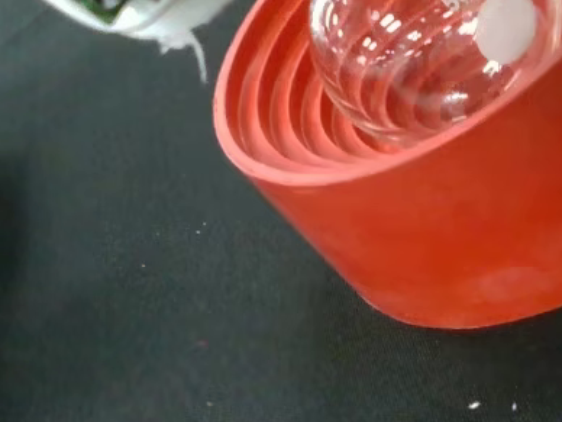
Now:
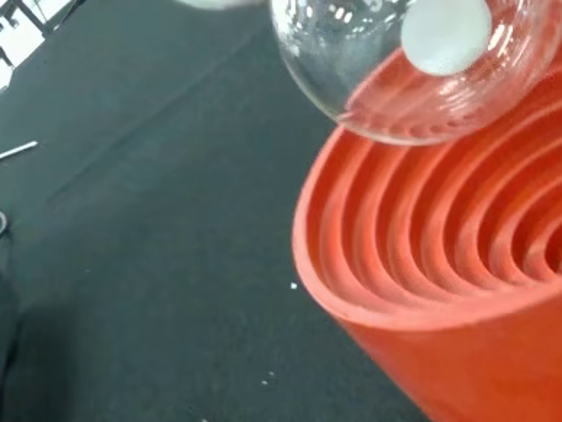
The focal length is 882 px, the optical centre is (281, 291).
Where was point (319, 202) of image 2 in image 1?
[241, 68]
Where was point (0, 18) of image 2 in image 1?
out of view
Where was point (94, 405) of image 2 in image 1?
[44, 250]
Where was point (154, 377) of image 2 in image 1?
[99, 226]
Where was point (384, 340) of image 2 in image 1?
[283, 193]
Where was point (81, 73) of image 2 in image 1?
out of view
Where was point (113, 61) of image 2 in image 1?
out of view
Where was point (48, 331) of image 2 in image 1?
[1, 180]
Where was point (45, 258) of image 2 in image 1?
out of view
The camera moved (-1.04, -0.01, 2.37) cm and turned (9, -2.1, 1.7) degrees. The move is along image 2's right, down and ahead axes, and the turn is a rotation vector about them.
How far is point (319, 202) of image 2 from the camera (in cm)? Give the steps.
Match in image 1: (241, 68)
Lens distortion: small
Corrected for the turn = (241, 68) rotated by (-9, 2.1, -1.7) degrees = (270, 212)
Disparity in x = 270 - 319 = -49 px
Pixels from centre = 270 - 281 = -11 px
Depth = (focal length * move right - pixels from centre * move ahead) / disparity = (882 * (-1.04) - (-11) * 2.37) / (-49) = (-917.28 - (-26.07)) / (-49) = -891.21 / (-49) = 18.2 cm
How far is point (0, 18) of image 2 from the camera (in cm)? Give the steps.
Match in image 1: out of view, so can't triangulate
Depth ≈ 424.0 cm
